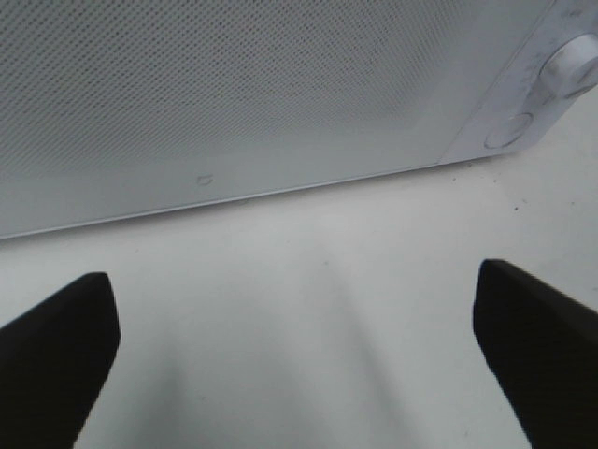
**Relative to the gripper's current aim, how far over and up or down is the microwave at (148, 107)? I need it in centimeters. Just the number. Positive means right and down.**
[-6.2, -4.1]

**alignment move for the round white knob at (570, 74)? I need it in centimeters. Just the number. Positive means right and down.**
[15.8, -4.7]

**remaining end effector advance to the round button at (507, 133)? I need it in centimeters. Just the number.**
22.4

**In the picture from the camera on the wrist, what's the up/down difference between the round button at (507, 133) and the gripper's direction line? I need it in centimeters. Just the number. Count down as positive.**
-0.2

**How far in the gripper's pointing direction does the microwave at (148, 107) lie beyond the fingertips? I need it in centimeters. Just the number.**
9.9

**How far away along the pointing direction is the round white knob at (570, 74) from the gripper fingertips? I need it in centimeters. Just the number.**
17.1

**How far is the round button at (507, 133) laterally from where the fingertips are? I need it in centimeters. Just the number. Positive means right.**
15.3

